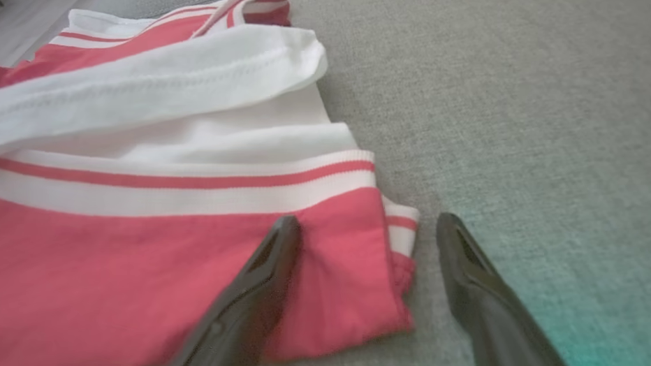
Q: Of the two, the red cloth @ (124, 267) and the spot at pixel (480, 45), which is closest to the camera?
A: The nearer to the camera, of the red cloth @ (124, 267) and the spot at pixel (480, 45), is the red cloth @ (124, 267).
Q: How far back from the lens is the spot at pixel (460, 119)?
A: From where the picture was taken, the spot at pixel (460, 119) is about 4.8 in away.
